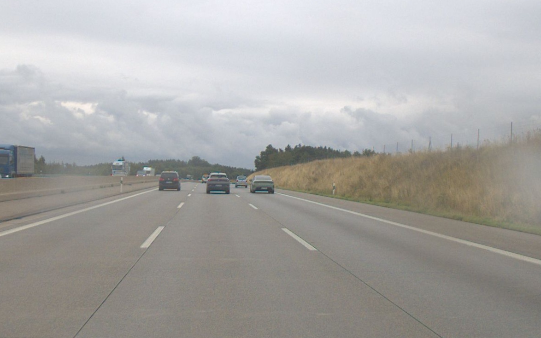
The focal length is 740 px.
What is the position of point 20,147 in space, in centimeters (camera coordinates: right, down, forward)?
(-2407, -199, 7061)

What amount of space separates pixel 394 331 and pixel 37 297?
4351 mm

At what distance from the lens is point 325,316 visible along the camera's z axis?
808 cm

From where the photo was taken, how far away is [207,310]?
8.23m

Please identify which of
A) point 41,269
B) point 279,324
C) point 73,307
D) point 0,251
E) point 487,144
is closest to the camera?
point 279,324

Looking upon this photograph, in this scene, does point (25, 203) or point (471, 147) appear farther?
point (471, 147)

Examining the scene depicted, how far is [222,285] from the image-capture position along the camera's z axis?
1025cm

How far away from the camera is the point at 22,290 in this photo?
9.46 metres

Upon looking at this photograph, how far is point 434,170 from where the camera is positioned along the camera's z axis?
49.5 meters

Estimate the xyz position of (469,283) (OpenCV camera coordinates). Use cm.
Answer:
(284, 157, 1078)

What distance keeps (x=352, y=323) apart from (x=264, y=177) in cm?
5401

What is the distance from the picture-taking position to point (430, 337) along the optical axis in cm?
711

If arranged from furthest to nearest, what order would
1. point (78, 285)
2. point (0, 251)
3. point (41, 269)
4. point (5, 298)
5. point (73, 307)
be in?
1. point (0, 251)
2. point (41, 269)
3. point (78, 285)
4. point (5, 298)
5. point (73, 307)

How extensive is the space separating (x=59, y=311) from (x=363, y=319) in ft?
10.9

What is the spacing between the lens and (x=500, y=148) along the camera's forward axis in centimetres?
4243

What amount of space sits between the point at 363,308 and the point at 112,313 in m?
2.85

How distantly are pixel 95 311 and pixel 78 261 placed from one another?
4684 millimetres

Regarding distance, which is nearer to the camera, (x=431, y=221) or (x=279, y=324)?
(x=279, y=324)

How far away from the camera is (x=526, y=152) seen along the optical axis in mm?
35493

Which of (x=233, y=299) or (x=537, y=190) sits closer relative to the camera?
(x=233, y=299)

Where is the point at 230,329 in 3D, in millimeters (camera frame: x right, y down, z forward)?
(-399, 1514, 7352)

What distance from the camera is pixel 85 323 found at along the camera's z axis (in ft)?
24.4

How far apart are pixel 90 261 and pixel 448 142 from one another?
147 ft
